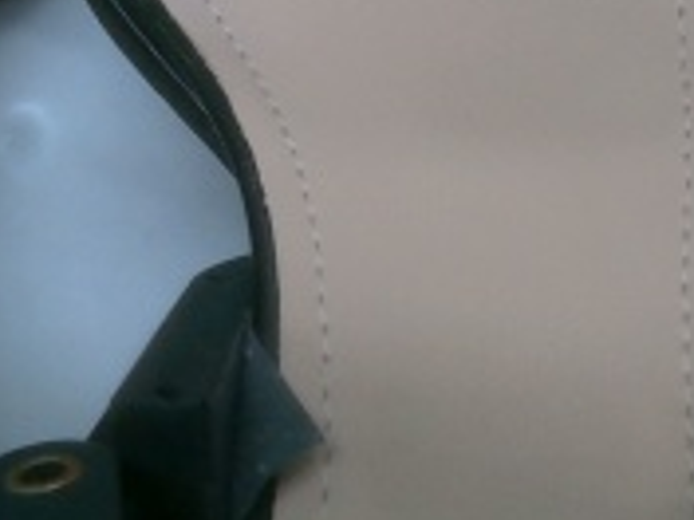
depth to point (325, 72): 90 mm
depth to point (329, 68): 90 mm
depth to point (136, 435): 69 mm
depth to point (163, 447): 69 mm
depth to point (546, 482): 77 mm
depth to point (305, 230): 85 mm
